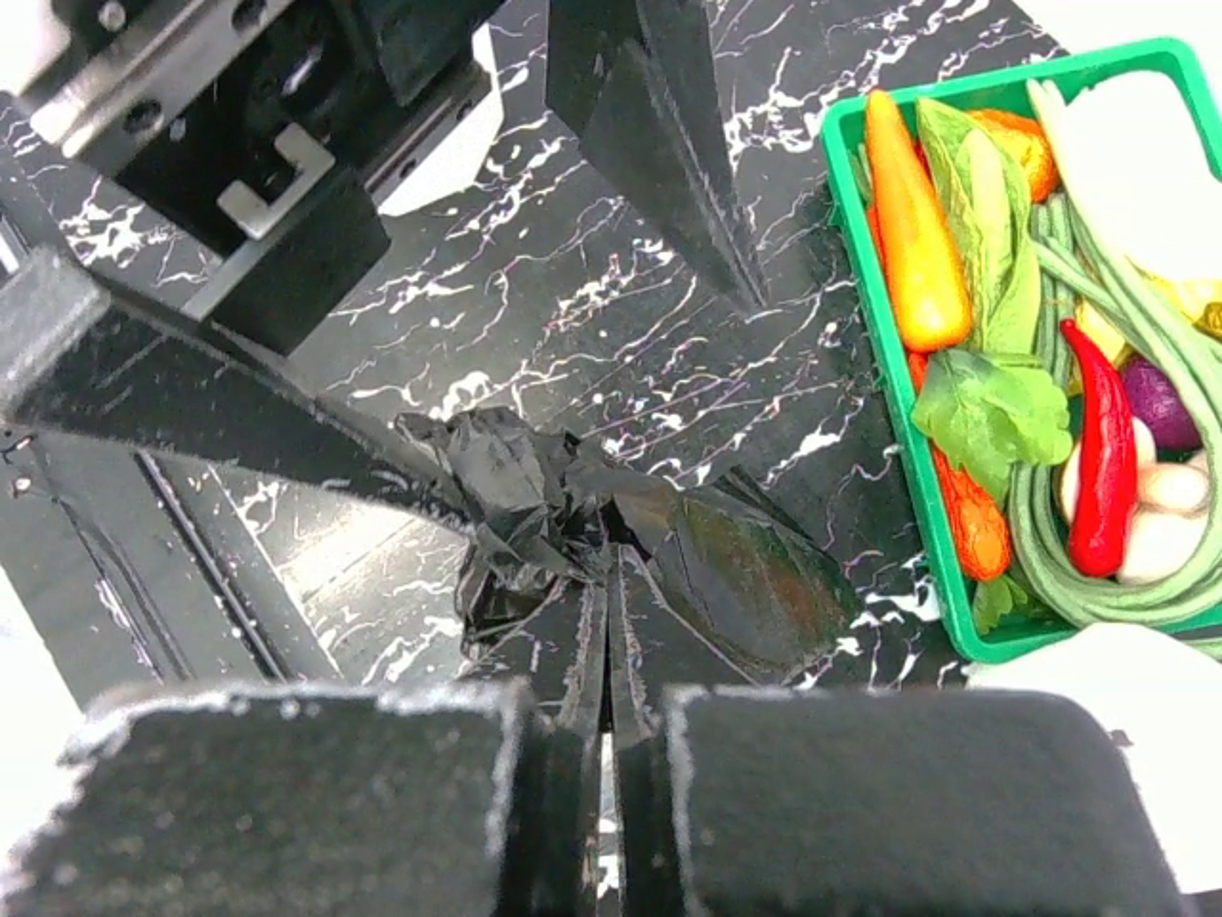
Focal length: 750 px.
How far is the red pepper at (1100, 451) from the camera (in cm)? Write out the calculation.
Actual span ≈ 13.8 cm
Endpoints: (1097, 347), (1105, 576)
Span in pixels = √((1105 - 1097)² + (576 - 347)²) = 229 px
Distance from the camera = focal length × actual span / span in pixels = 750 × 13.8 / 229 = 45.2 cm
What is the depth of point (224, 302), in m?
0.133
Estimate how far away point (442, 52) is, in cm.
13.8
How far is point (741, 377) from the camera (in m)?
0.530
